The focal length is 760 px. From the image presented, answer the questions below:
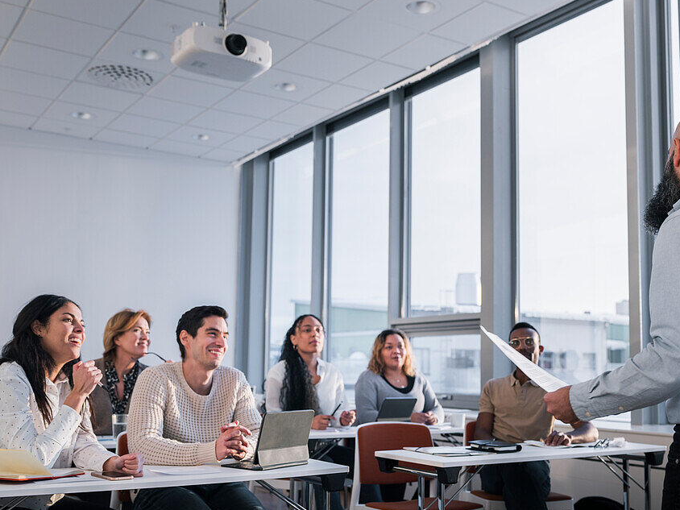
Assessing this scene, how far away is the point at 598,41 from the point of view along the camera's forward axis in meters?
5.08

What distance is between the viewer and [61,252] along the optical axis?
25.6ft

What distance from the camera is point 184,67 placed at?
4.46 metres

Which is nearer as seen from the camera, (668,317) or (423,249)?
(668,317)

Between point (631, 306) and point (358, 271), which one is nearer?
point (631, 306)

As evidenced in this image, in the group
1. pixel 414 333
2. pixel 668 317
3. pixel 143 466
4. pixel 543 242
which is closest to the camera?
pixel 668 317

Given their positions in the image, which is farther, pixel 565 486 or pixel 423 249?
pixel 423 249

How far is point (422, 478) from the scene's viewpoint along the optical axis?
297 centimetres

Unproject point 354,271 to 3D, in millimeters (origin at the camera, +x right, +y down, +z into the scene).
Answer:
(139, 157, 7413)

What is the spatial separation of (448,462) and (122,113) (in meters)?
5.20

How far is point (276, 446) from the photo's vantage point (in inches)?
103

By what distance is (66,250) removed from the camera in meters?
7.83

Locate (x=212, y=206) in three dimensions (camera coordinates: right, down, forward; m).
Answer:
(-1.45, -0.55, 8.72)

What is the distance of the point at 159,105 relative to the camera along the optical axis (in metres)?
6.71

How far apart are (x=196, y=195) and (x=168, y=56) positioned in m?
3.14

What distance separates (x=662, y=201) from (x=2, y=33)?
15.9ft

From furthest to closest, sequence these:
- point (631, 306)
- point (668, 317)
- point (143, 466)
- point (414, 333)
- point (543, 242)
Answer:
point (414, 333) > point (543, 242) > point (631, 306) > point (143, 466) > point (668, 317)

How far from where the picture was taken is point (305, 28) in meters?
5.07

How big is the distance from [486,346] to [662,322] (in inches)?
161

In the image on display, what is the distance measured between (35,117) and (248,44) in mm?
3635

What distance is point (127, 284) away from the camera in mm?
8100

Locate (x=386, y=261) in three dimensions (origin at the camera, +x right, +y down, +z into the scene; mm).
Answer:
(425, 59, 6947)

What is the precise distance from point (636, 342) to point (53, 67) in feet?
15.1
